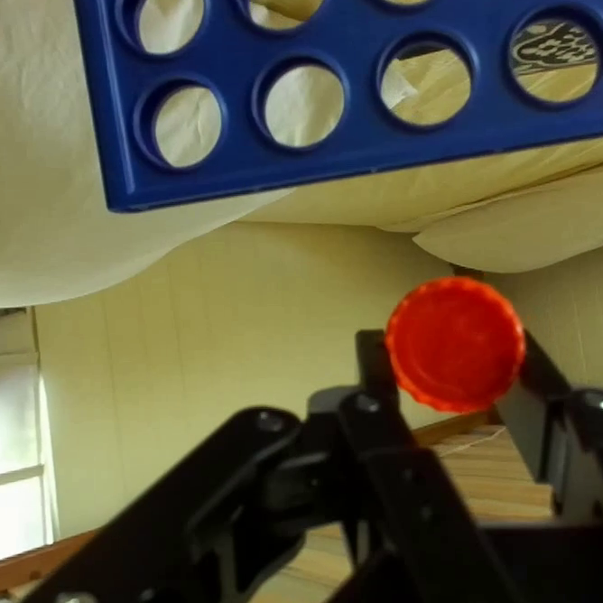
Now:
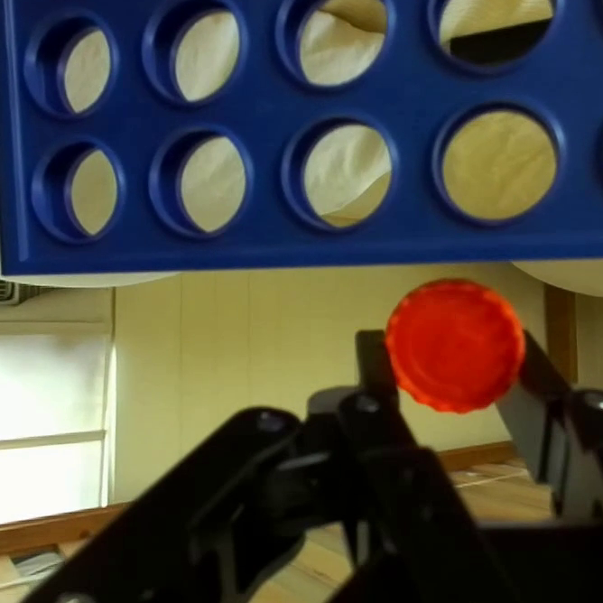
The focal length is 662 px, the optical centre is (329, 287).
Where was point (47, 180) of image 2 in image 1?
[142, 118]
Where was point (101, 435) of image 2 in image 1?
[39, 470]
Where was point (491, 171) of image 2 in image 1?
hidden
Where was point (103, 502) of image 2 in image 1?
[48, 540]
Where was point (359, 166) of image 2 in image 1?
hidden
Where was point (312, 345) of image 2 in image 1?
[244, 352]
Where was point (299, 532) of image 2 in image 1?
on the gripper
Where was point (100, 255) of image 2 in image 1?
[207, 178]
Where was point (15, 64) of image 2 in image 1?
[104, 11]
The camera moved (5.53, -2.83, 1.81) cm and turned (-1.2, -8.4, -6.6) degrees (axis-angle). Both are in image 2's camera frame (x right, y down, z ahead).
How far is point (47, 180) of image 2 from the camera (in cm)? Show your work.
In image 1: (142, 118)
Lens distortion: small
Without the rotation = (142, 118) rotated by (1.2, 8.4, 6.6) degrees = (263, 94)
Disparity in x = 263 − 47 = 216 px
Pixels from centre = 263 − 329 = -66 px
Depth = (focal length × move right − pixels from centre × move ahead) / disparity = (662 × 5.53 − (-66) × 1.81) / 216 = (3660.86 − (-119.46)) / 216 = 3780.32 / 216 = 17.5 cm
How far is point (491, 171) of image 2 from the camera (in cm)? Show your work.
In image 1: hidden, so can't triangulate
Depth by eye ≈ 119.2 cm
